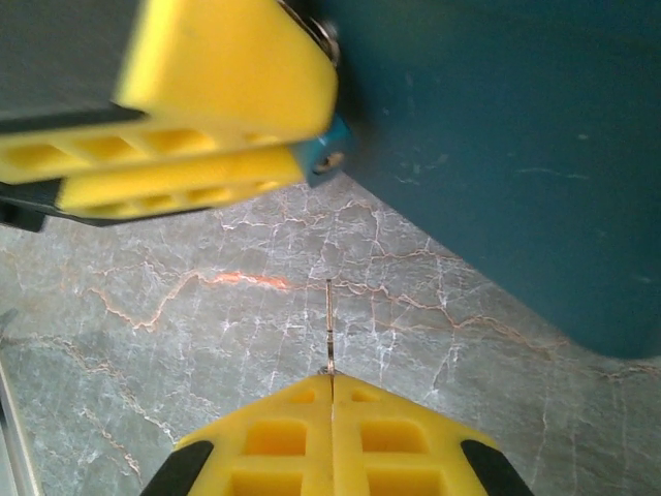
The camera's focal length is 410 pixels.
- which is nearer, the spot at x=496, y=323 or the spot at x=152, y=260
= spot at x=496, y=323
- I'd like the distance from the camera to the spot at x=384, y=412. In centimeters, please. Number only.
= 7.3
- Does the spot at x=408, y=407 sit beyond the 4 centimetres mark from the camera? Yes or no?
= Yes
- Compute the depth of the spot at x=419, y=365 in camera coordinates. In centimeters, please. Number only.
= 14.3
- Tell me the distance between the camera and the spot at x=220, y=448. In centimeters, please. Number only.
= 6.3
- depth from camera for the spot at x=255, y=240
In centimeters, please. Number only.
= 21.1
